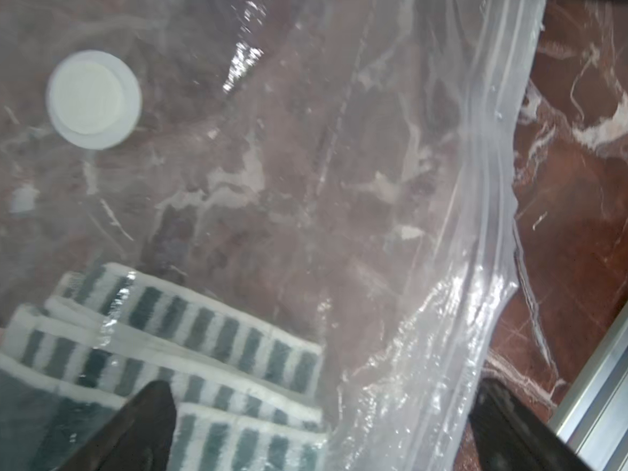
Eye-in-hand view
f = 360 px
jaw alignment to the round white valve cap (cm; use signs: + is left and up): +15, +3
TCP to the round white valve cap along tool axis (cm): 18
